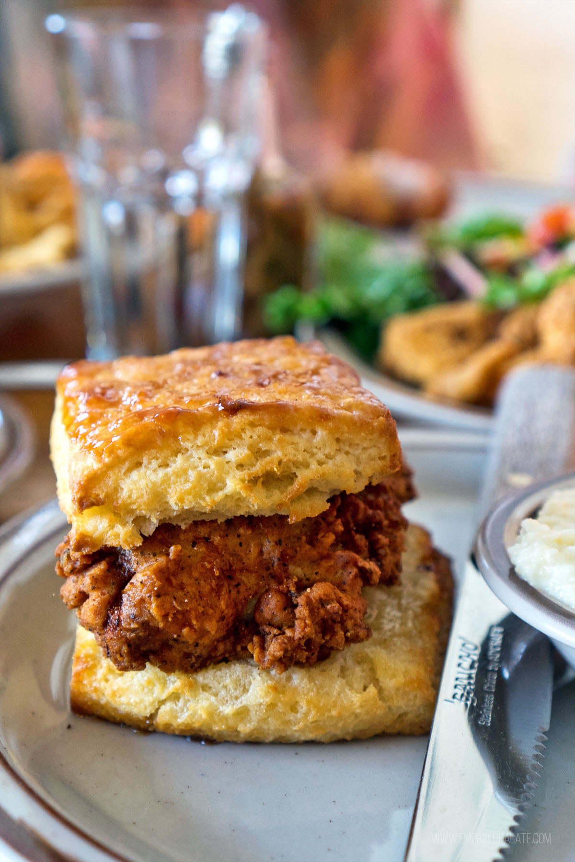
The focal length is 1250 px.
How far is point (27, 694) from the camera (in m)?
0.292
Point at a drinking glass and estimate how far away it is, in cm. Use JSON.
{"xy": [159, 170], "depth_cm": 56.1}
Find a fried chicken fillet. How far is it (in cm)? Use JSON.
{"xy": [240, 584], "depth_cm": 28.6}
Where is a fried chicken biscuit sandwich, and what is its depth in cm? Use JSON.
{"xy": [244, 548], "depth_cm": 28.8}
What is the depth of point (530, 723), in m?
0.279
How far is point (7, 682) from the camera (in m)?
0.293
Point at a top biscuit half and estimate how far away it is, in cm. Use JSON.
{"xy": [213, 438], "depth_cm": 27.6}
